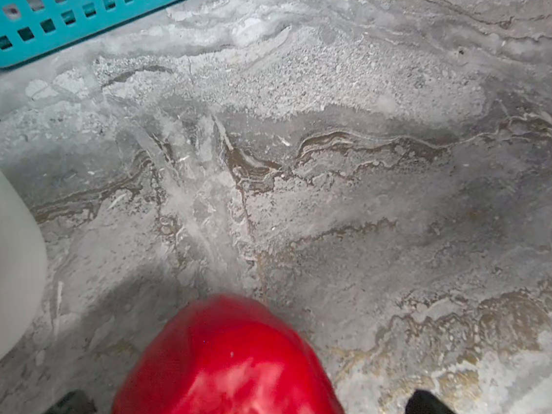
Query: Please state the horizontal and vertical adjustment that aligns the gripper's axis with the teal basket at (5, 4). A rough figure will do. Use a full sentence.
Result: Before approaching the teal basket, the arm must first move 106 mm left and 105 mm up.
Query: How far in front of the tool tip does the teal basket sit along the tool axis, ignoring sideways offset? A rough figure will do. Use a full sentence.
Result: Projected onto the approach axis, the distance from the fingertips to the teal basket comes to 104 mm.
